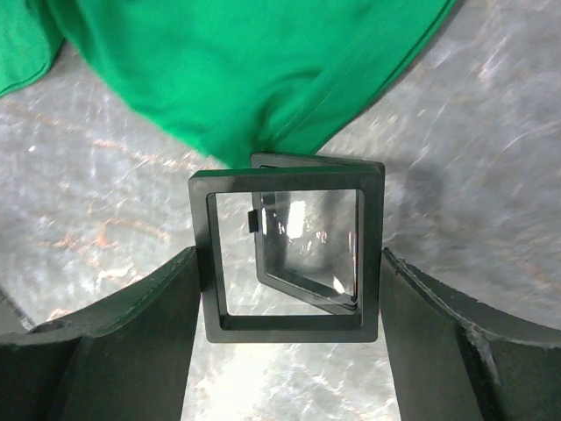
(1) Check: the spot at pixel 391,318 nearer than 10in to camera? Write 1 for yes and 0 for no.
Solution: 1
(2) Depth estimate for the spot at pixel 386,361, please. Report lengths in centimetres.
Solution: About 18cm
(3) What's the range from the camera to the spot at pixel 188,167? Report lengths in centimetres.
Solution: About 23cm
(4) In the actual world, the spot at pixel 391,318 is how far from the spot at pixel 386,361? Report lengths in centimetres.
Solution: About 7cm
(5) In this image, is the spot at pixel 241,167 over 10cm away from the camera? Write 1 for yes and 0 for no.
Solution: 1
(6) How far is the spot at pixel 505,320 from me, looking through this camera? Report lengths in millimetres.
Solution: About 77mm
